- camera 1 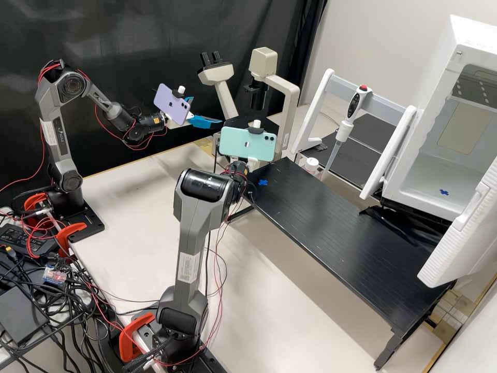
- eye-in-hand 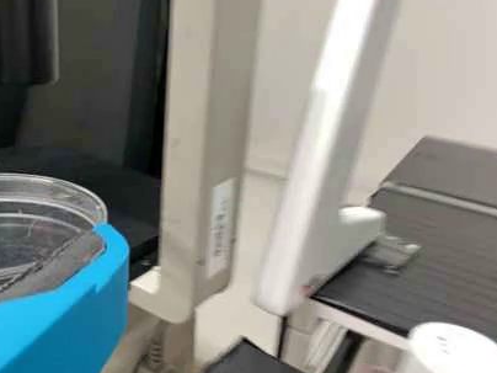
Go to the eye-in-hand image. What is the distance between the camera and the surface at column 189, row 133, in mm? 260 millimetres
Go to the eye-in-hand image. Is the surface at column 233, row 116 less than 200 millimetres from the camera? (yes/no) no
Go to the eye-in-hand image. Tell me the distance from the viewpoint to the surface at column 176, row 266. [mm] 284 millimetres
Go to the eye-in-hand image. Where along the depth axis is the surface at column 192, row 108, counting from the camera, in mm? 256 millimetres
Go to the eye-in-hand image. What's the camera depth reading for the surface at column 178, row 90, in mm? 256 millimetres
